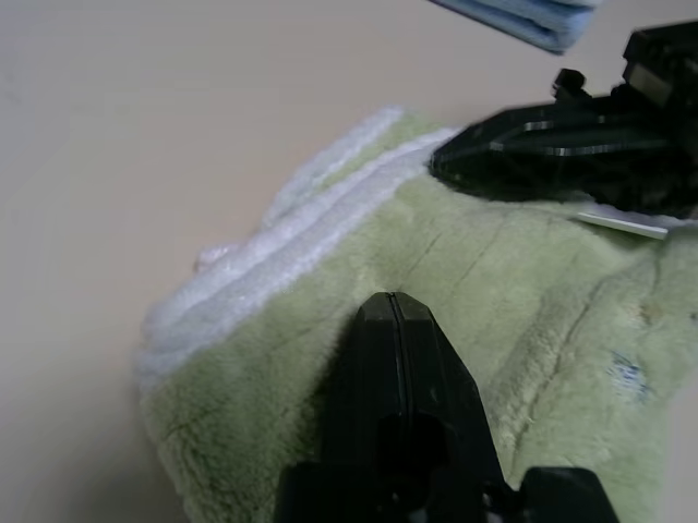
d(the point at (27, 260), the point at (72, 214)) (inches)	0.9
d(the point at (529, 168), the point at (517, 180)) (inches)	0.3
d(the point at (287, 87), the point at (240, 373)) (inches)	6.4
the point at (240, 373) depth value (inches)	5.1
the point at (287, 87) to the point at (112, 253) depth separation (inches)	3.4
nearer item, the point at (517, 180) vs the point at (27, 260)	point at (27, 260)
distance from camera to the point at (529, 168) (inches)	6.0
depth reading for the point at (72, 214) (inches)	6.0
